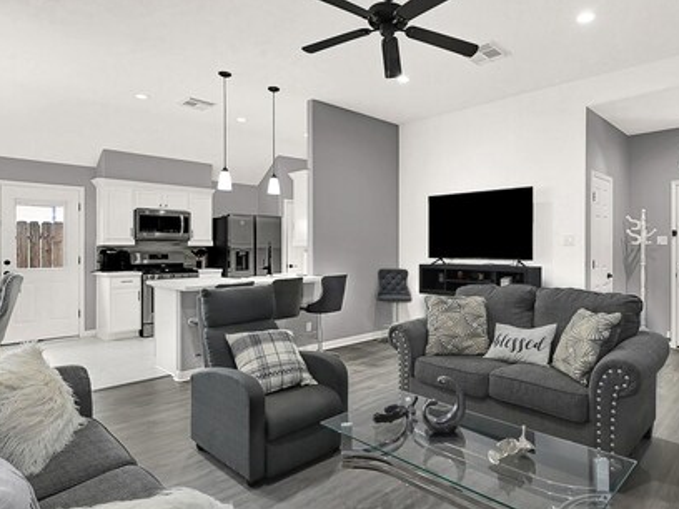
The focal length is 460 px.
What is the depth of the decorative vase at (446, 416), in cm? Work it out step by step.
Edge pixels: (458, 382), (431, 436)
Actual size ≈ 28.5 cm
Size in the image = √((458 − 431)² + (436 − 382)²) = 60 px
Distance from the camera = focal length × actual size ÷ size in the image = 460 × 28.5 ÷ 60 = 218.5 cm
